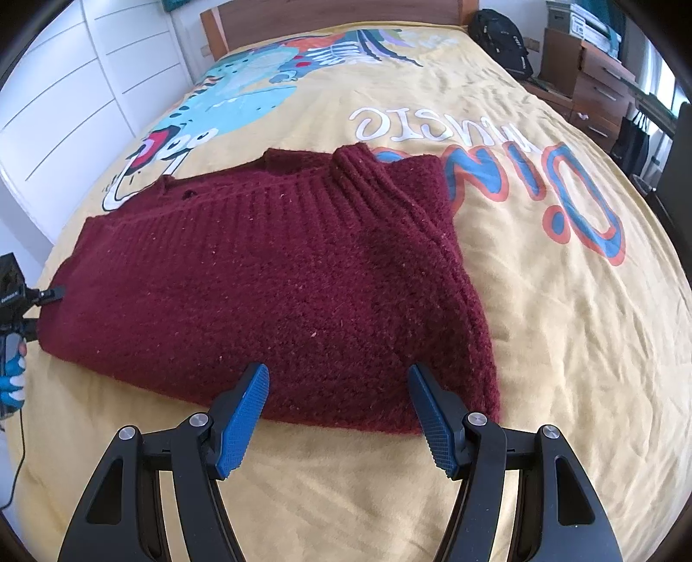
How far does the camera sit from point 342,498 in cm? Answer: The camera is 11.7 cm from point 342,498.
distance from camera to point 263,88 in cm? Answer: Roughly 53.3 cm from the viewpoint.
Is the camera more than 30 cm away from point 435,244? (Y/N) Answer: N
Estimate how far from the lens point 349,96 is. [cm] Answer: Maybe 38.0 cm.
How far does the camera sit from point 226,238 in cm? Answer: It's about 18.7 cm away.
